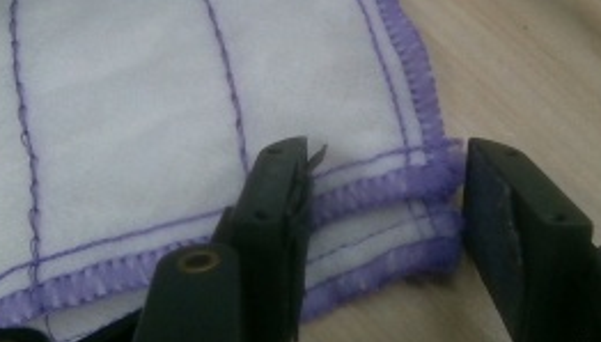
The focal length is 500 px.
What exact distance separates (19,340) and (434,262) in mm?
74

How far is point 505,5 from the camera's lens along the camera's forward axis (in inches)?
4.83

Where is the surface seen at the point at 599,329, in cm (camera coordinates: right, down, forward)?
(3.8, 2.0, 6.0)

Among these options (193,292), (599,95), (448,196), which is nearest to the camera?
(193,292)

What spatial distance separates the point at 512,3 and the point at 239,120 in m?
0.08

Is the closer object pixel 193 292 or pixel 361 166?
pixel 193 292

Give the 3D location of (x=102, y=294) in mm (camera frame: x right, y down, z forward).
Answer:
(-36, 22, 95)

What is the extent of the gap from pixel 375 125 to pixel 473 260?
1.31 inches

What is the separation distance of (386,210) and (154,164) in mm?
46

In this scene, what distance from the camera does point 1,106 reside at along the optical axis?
4.36 inches

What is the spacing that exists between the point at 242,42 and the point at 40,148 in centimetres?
4.6

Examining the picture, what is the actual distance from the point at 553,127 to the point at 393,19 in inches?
1.80

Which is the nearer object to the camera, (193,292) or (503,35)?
(193,292)

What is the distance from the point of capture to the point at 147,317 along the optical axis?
0.06 m

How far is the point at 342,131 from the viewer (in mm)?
97

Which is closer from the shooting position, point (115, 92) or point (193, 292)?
point (193, 292)

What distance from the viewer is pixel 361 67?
0.10 m

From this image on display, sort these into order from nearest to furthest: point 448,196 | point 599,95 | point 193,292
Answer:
point 193,292, point 448,196, point 599,95

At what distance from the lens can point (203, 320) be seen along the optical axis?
5.9 cm

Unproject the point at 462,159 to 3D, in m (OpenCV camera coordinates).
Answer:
(0.031, -0.002, 0.093)

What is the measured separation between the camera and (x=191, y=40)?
0.359 ft

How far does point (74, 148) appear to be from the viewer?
0.341 ft

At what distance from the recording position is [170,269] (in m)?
0.07
